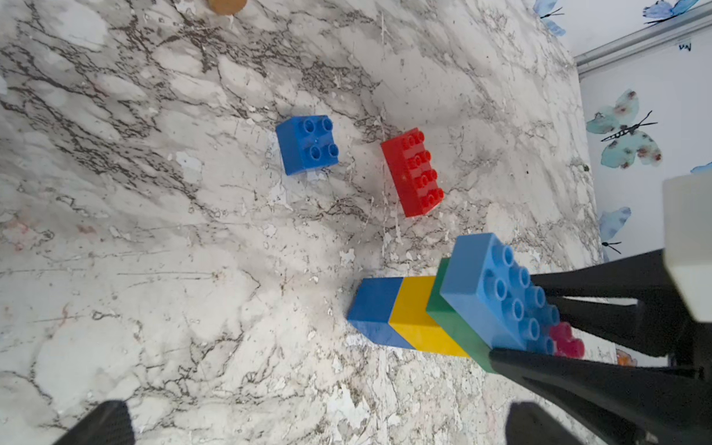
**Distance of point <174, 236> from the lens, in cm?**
Roughly 19.4cm.

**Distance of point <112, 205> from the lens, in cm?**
Roughly 17.4cm.

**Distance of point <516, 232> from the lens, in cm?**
Roughly 48.9cm.

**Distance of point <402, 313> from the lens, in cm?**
Roughly 23.5cm.

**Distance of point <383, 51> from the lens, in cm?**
Roughly 34.7cm.

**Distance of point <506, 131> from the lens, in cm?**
Roughly 51.6cm.

